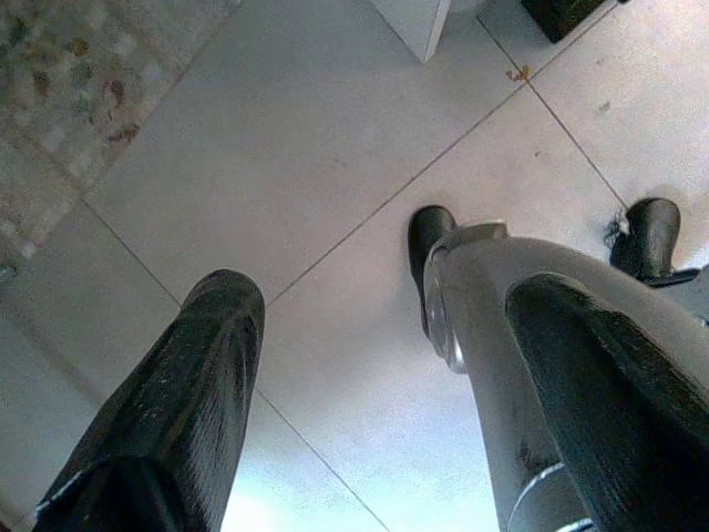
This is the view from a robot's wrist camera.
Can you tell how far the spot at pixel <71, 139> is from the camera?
65cm.

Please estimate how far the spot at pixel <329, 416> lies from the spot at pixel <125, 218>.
42cm.

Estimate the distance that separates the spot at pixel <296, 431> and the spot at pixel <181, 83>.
54cm.

